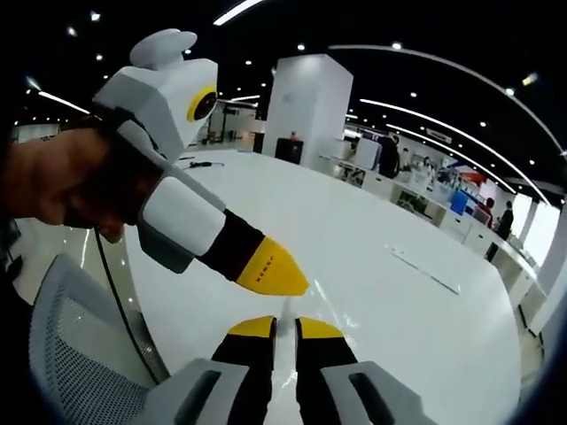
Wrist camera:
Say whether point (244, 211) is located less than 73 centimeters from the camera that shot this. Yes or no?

yes

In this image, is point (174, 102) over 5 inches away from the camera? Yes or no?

no

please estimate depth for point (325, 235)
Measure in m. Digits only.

0.507

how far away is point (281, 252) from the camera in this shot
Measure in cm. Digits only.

8.6

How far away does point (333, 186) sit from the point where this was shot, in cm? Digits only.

101.2

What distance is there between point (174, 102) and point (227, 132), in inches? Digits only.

235.5

